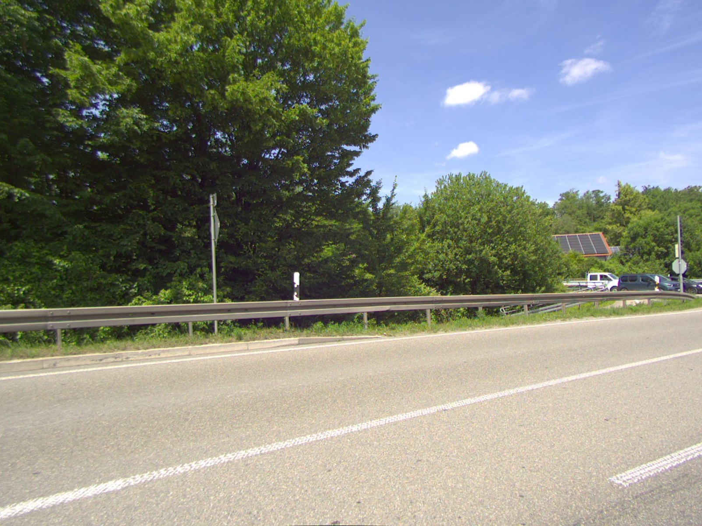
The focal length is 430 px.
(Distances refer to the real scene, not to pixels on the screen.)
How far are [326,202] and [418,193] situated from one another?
1433 centimetres

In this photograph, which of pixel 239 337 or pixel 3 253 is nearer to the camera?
pixel 239 337

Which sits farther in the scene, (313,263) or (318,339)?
(313,263)

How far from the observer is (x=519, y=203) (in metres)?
24.2

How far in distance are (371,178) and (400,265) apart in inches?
120

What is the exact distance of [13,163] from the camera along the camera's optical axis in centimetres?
955

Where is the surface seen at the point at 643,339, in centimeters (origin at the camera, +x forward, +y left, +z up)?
(924, -616, -155)

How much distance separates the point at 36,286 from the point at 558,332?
1117 cm

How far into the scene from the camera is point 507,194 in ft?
81.6

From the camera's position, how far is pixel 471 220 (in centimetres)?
2254

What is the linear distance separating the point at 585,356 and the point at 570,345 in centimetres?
85

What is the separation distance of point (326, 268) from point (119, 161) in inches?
243

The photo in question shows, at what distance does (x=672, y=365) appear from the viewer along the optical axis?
6.83 metres

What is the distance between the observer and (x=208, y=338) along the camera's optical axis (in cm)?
753

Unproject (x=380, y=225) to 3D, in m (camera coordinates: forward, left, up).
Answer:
(14.94, -1.02, 1.22)

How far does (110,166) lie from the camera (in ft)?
32.1

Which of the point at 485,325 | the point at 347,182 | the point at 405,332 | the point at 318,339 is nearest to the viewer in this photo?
the point at 318,339

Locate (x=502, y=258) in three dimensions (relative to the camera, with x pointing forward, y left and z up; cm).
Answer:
(2340, -814, 21)

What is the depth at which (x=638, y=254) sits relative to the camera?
2510 inches

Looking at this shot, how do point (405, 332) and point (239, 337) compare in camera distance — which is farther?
point (405, 332)

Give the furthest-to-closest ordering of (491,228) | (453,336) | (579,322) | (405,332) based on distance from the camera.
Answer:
1. (491,228)
2. (579,322)
3. (405,332)
4. (453,336)

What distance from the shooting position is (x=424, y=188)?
25.8m

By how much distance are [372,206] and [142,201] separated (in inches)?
289
